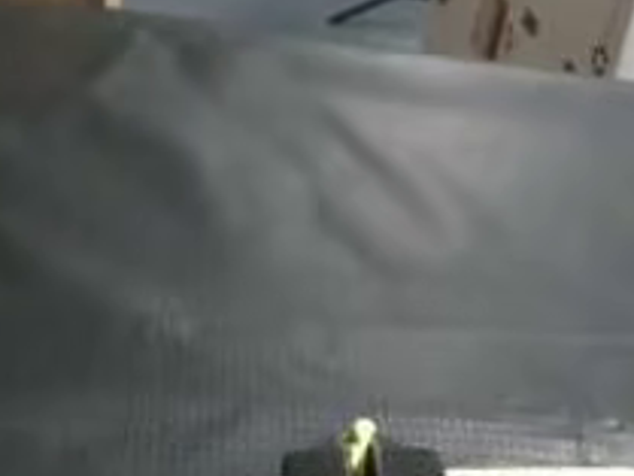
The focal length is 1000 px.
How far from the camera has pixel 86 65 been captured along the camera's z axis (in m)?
0.359

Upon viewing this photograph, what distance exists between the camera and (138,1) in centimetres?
228.1

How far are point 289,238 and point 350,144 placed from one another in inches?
2.36

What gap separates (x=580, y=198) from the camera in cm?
33.7

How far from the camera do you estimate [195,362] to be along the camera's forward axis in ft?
0.824

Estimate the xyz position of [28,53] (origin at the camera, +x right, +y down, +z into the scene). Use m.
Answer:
(-0.104, -0.067, 0.360)

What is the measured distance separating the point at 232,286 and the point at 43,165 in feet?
0.255

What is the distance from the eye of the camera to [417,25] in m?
2.394

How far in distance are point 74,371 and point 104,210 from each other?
0.217 feet

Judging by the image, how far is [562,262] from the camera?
0.307 meters

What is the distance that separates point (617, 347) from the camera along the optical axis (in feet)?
0.916

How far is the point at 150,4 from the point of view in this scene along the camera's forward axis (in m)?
2.291

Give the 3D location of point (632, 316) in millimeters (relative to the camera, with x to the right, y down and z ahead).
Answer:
(92, 23, 291)

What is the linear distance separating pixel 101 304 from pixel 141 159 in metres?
0.069

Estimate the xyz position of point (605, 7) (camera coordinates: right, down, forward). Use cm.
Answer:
(32.7, -26.1, 112.3)

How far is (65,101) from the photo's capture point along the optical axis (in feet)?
1.109
